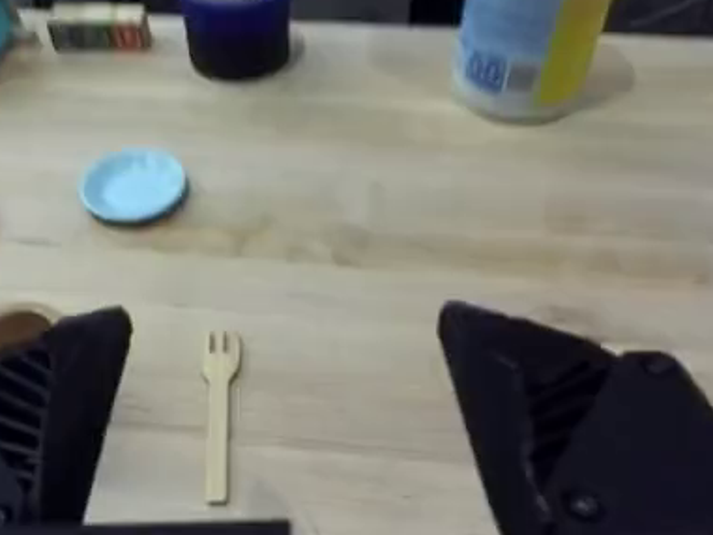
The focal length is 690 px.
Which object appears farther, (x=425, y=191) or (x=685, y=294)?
(x=425, y=191)

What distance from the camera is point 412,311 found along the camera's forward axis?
44.8cm

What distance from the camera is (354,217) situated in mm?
500

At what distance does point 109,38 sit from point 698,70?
0.536 meters

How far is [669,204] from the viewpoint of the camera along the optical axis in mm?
528

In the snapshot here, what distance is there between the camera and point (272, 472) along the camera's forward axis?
369mm

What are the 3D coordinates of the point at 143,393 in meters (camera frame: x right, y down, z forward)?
(-0.127, 0.075, 0.395)

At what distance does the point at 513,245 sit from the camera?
49.1 centimetres

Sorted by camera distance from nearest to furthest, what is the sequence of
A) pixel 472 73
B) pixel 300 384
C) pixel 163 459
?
1. pixel 163 459
2. pixel 300 384
3. pixel 472 73

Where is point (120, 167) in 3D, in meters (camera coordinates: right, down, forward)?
(-0.182, -0.078, 0.513)

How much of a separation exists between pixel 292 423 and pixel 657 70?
18.87 inches

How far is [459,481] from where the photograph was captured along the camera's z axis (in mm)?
375

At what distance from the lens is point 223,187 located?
1.686 feet

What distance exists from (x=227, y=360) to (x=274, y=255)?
9.4cm

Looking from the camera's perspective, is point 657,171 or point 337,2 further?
point 337,2

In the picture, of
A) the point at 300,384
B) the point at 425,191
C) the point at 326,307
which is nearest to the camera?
the point at 300,384

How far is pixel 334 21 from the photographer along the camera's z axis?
7.777 feet

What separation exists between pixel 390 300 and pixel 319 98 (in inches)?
8.95

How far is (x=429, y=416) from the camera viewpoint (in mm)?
399

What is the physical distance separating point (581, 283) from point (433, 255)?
97mm

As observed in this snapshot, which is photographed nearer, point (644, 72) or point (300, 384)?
point (300, 384)

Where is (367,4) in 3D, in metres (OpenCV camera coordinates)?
(0.035, -0.936, 2.453)

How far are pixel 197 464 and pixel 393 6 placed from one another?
2.337 meters
